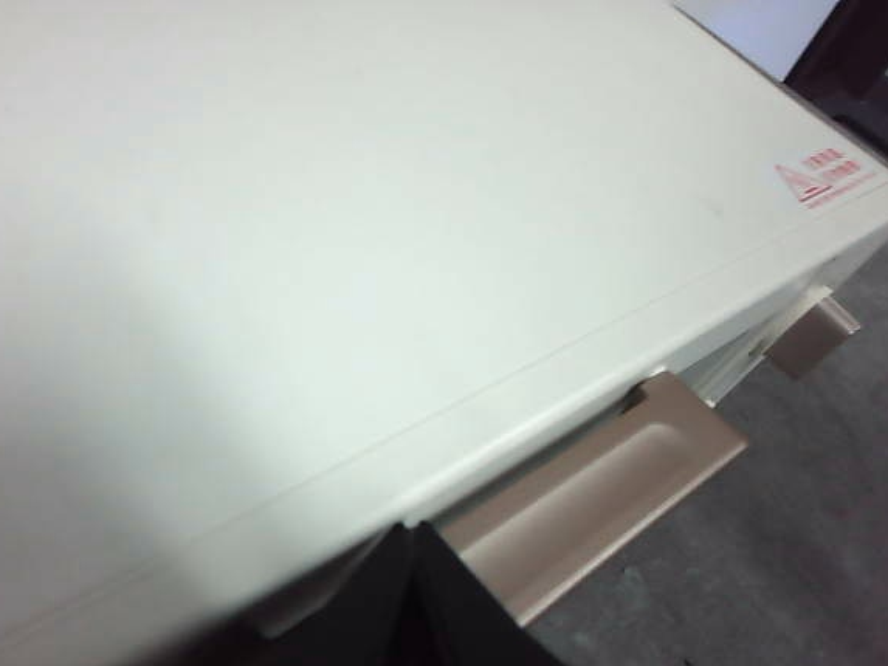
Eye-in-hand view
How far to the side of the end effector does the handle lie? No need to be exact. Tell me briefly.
Looks like 4 cm right.
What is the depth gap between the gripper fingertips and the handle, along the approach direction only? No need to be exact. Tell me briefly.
About 3 cm along the axis.
